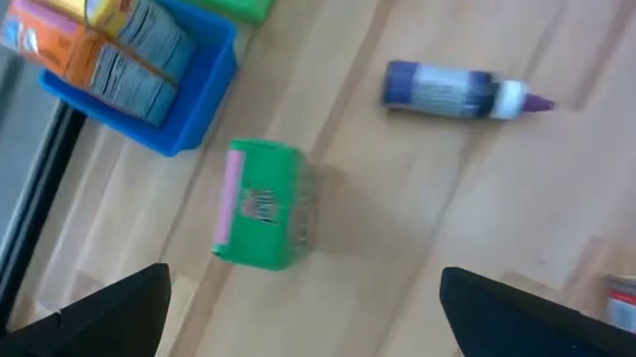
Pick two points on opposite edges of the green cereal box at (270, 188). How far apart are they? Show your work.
Real size: about 7.2 cm
Edge pixels: (258, 267), (278, 142)
Apparent size = sqrt((278 - 258)^2 + (267 - 142)^2) = 127 px
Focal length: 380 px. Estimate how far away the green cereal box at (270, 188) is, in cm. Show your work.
Depth = focal length * real size / apparent size = 380 * 7.2 / 127 = 21.5 cm
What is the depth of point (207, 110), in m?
0.326
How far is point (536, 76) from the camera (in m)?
0.290
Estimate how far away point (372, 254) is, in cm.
31.9
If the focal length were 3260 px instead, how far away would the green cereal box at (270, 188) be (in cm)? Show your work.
Depth = focal length * real size / apparent size = 3260 * 7.2 / 127 = 184.8 cm
